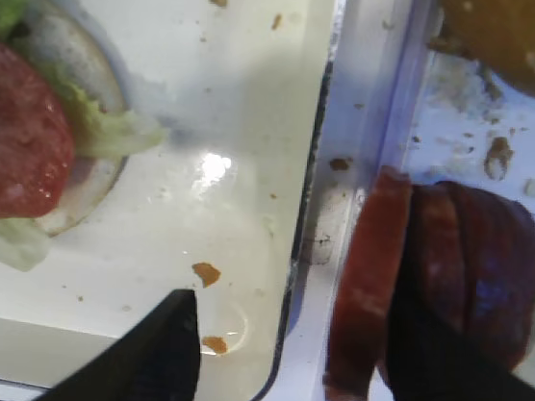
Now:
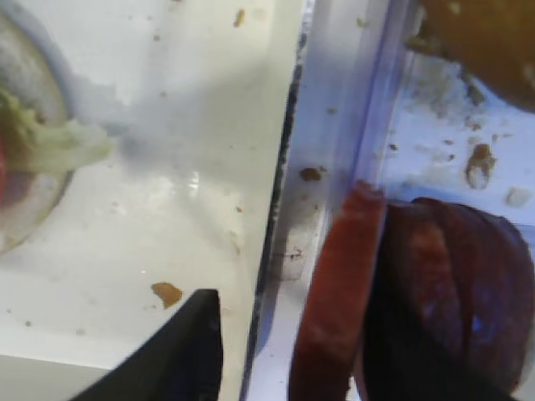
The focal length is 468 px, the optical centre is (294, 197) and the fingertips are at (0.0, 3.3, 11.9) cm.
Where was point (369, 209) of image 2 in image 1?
[398, 187]
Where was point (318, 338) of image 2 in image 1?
[356, 297]
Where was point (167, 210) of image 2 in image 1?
[209, 196]
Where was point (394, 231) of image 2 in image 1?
[417, 207]
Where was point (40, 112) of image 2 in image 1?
[103, 103]
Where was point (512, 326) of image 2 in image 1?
[517, 294]
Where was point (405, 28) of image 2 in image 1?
[427, 29]
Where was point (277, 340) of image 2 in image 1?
[306, 322]
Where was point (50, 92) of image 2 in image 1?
[110, 87]
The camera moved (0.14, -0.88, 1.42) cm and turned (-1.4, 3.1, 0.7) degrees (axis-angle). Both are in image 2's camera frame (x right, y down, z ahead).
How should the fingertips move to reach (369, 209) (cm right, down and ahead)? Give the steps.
Match in image 1: (398, 187)
Lens distortion: small
With the camera's turn undone = (398, 187) rotated by (1.4, -3.1, -0.7) degrees = (372, 175)
Disparity in y = 175 − 209 = -34 px
Pixels from centre = 175 − 197 = -22 px
Depth = (focal length × move down − pixels from centre × move ahead) ÷ disparity = (468 × (-0.88) − (-22) × 1.42) ÷ (-34) = (-411.84 − (-31.24)) ÷ (-34) = -380.6 ÷ (-34) = 11.2 cm
Right of the camera = (x − centre x) × depth ÷ focal length = (369 − 294) × 11.2 ÷ 468 = 1.8 cm
Down from the camera = (y − centre y) × depth ÷ focal length = (209 − 197) × 11.2 ÷ 468 = 0.3 cm
From the fingertips = (right, down, depth) − fingertips = (1.8, 0.3, 11.2) − (0.0, 3.3, 11.9) = (1.8, -3.0, -0.7) cm
Between the fingers? no
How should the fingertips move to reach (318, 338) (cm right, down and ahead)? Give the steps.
Match in image 1: (356, 297)
Lens distortion: small
With the camera's turn undone = (356, 297) rotated by (1.4, -3.1, -0.7) degrees = (331, 284)
Disparity in y = 284 − 338 = -54 px
Pixels from centre = 284 − 197 = 87 px
Depth = (focal length × move down − pixels from centre × move ahead) ÷ disparity = (468 × (-0.88) − 87 × 1.42) ÷ (-54) = (-411.84 − 123.54) ÷ (-54) = -535.38 ÷ (-54) = 9.9 cm
Right of the camera = (x − centre x) × depth ÷ focal length = (318 − 294) × 9.9 ÷ 468 = 0.5 cm
Down from the camera = (y − centre y) × depth ÷ focal length = (338 − 197) × 9.9 ÷ 468 = 3.0 cm
From the fingertips = (right, down, depth) − fingertips = (0.5, 3.0, 9.9) − (0.0, 3.3, 11.9) = (0.5, -0.3, -2.0) cm
Between the fingers? maybe
